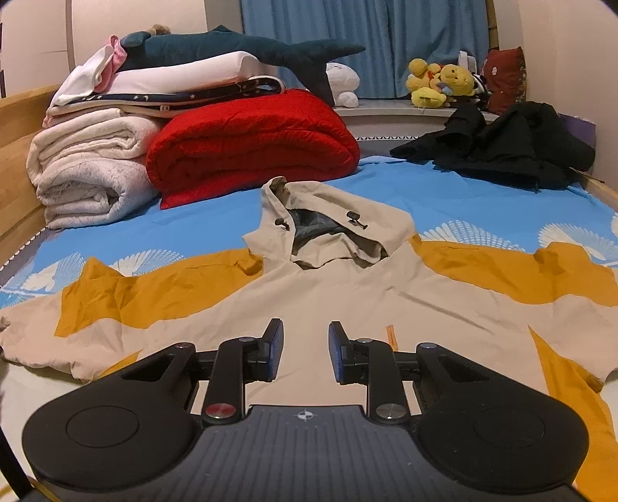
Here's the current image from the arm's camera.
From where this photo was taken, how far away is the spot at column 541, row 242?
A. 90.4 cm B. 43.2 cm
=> B
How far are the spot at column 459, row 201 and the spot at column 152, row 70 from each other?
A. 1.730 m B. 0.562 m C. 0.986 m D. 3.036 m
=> C
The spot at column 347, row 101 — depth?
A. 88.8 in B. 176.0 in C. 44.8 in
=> C
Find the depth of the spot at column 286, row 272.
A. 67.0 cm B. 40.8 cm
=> B
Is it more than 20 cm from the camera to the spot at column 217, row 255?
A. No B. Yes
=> B
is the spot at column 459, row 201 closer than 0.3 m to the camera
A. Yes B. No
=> B
